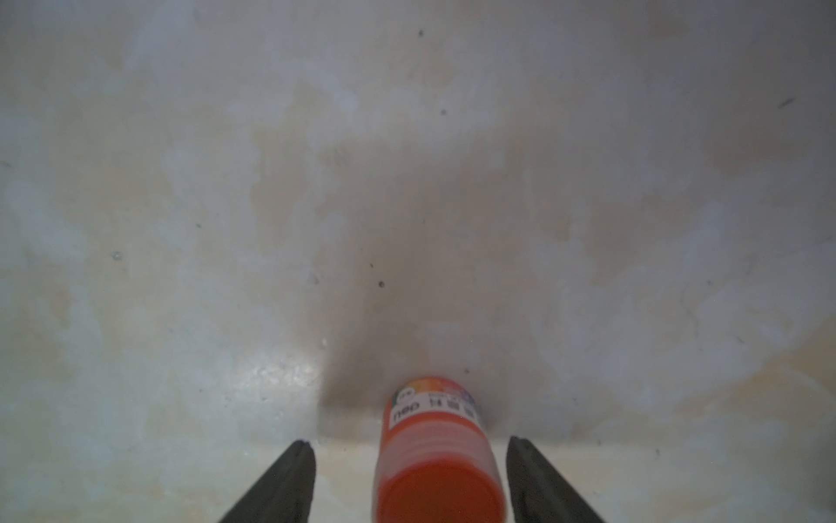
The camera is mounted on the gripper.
1. How far away from the viewer does the orange can at x=436, y=474 sit? No need to be exact. Don't use digits.
Seven centimetres
